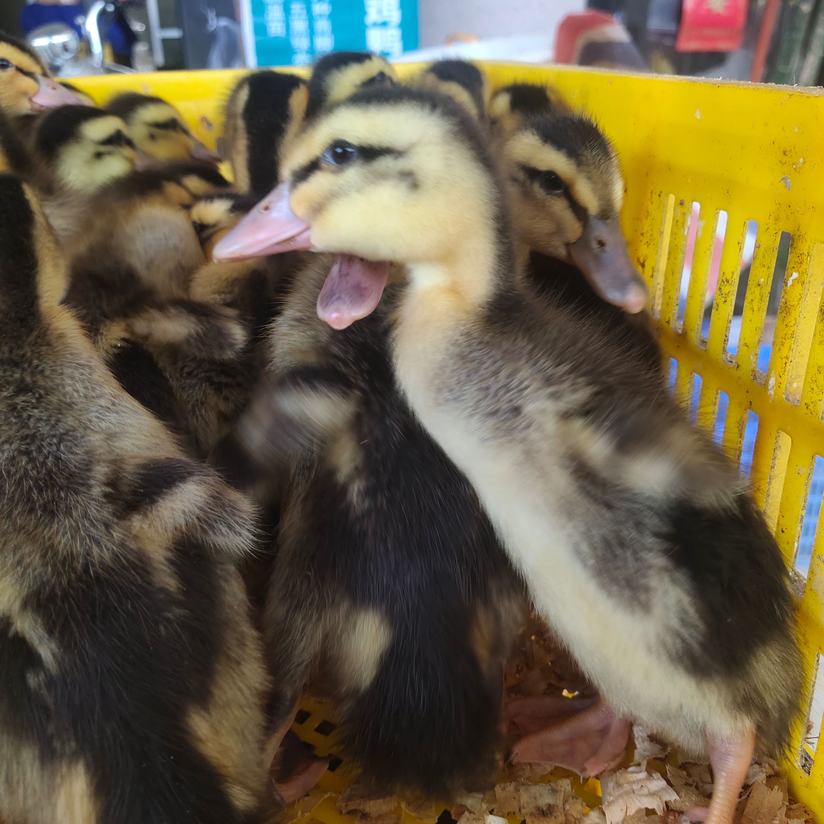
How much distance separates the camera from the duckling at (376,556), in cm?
34.5 centimetres.

